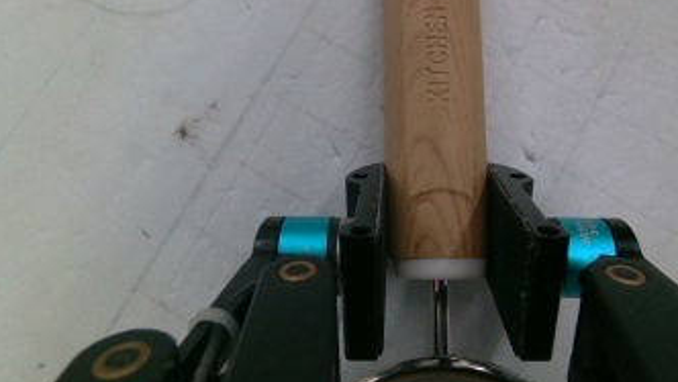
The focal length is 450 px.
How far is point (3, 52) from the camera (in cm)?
11.8
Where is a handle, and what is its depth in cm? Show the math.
Pixel: (431, 41)
Edge pixels: (386, 107), (482, 107)
Size in pixels = 482 - 386 = 96 px
Real size ≈ 1.9 cm
Depth = focal length · real size / size in pixels = 450 · 1.9 / 96 = 8.9 cm
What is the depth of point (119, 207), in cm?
11.2
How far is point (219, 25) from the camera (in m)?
0.12
